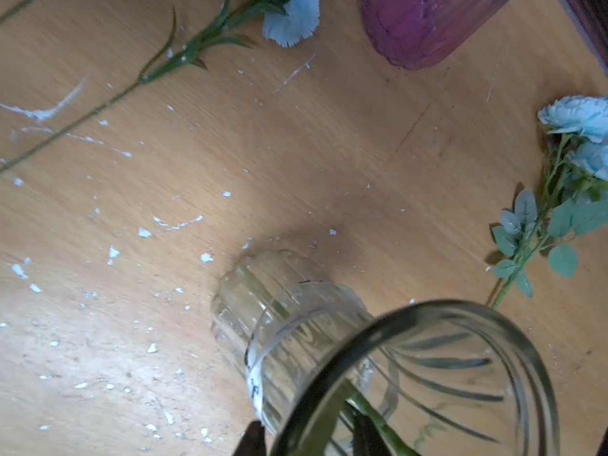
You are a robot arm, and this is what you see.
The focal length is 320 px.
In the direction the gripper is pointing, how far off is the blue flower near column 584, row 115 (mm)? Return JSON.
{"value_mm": 323}

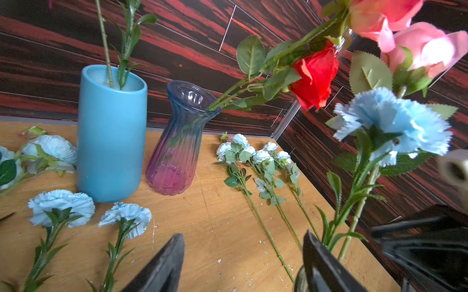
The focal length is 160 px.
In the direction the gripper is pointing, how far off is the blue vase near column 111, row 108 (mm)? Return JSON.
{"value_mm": 149}

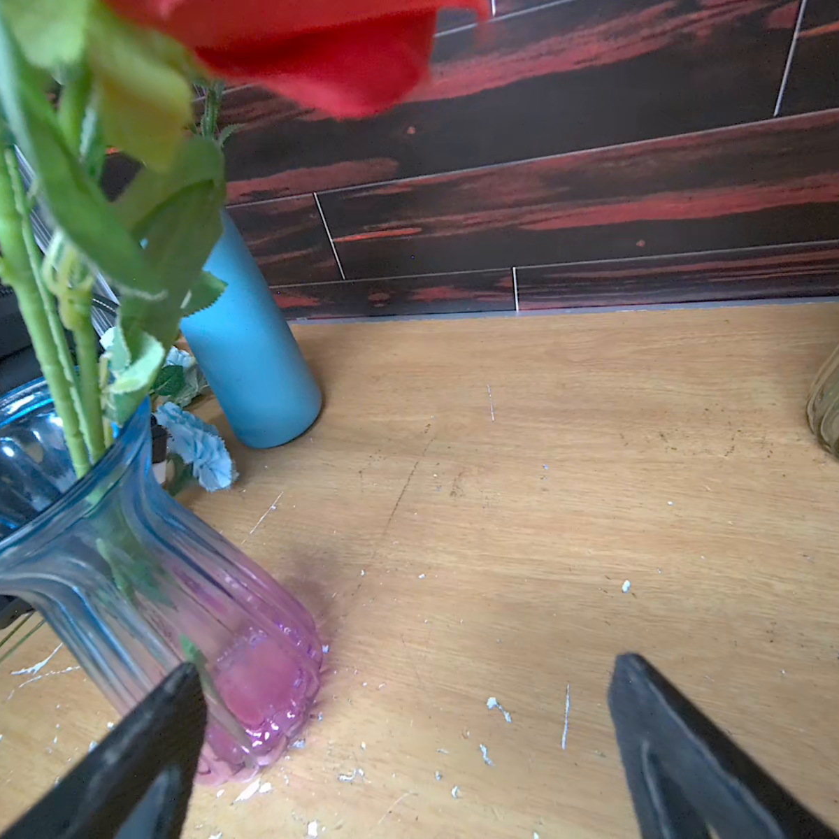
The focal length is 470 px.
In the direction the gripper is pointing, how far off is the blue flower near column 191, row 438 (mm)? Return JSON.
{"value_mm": 272}

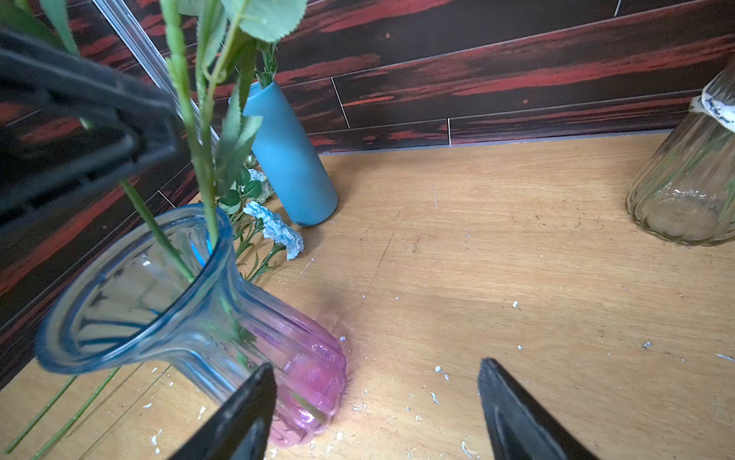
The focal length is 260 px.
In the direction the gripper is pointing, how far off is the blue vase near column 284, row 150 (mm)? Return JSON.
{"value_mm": 335}

